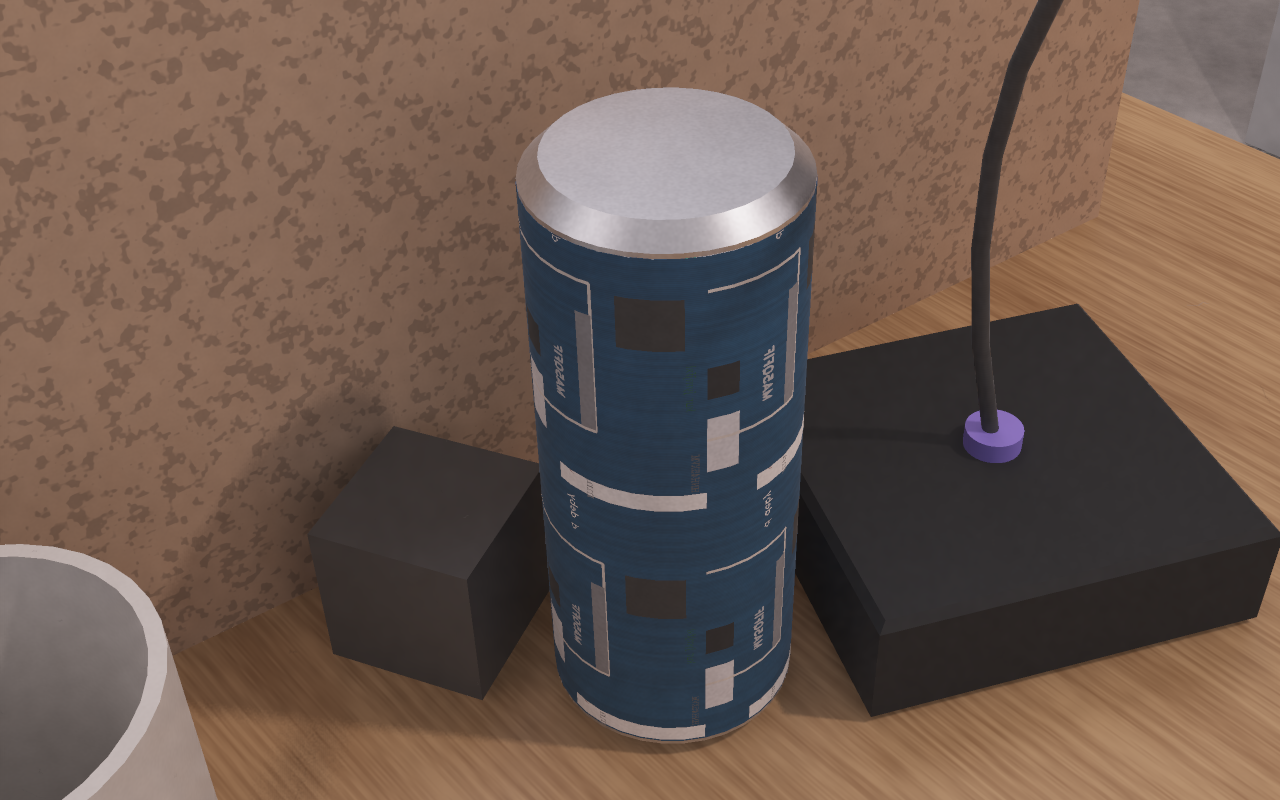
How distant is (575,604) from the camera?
0.323 metres

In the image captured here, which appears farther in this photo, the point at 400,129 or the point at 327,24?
the point at 400,129

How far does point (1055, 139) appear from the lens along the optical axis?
0.464m

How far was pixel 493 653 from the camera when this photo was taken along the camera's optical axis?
1.158 feet

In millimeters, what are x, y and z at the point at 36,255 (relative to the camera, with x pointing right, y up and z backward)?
(-112, 27, -293)

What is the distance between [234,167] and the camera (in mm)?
308

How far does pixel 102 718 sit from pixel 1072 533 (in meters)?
0.205

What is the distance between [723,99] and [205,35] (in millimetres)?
96

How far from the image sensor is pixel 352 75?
1.026ft

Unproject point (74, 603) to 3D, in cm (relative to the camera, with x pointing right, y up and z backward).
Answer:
(-9.8, -3.5, -27.4)

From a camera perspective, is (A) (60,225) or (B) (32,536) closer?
(A) (60,225)

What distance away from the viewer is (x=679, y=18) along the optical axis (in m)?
0.355

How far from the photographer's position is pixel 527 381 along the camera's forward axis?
387 mm

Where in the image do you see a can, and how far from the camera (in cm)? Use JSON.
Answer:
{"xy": [669, 400], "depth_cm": 27.7}

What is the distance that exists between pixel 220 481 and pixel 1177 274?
28.9 centimetres

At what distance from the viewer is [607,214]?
0.853 ft

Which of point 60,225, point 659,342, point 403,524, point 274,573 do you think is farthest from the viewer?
point 274,573

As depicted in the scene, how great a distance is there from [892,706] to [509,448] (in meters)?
0.115
